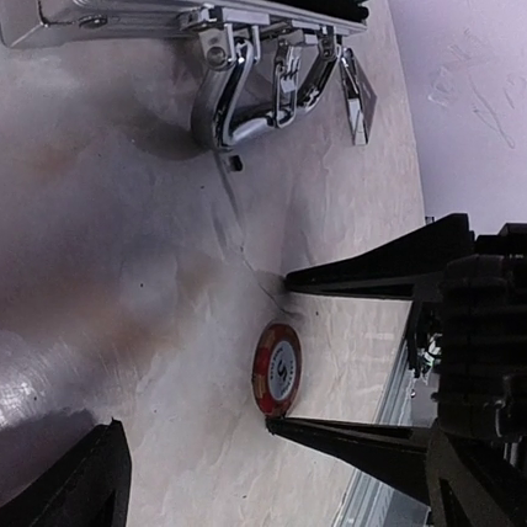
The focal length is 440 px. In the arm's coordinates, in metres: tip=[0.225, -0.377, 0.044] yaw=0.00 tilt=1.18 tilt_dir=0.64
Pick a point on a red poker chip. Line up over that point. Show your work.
Red poker chip: at (278, 354)
Spot straight below the gripper: (276, 447)
Error right in the picture ~ 0.075 m
Error up in the picture ~ 0.011 m
Picture right, in the arm's axes = (cos(yaw), sin(yaw)) = (cos(0.00), sin(0.00)) = (1.000, 0.000)
Picture up, in the arm's axes = (-sin(yaw), cos(yaw)) = (0.000, 1.000)
Move = error right * picture right + error up * picture up = 0.075 * (1.000, 0.000) + 0.011 * (0.000, 1.000) = (0.075, 0.011) m
Target = tip + move = (0.225, -0.377) + (0.075, 0.011) = (0.300, -0.366) m
Length of the move = sqrt(0.075**2 + 0.011**2) = 0.076 m
Lined up before moving (within 0.02 m)? 0.076 >= 0.02, so no
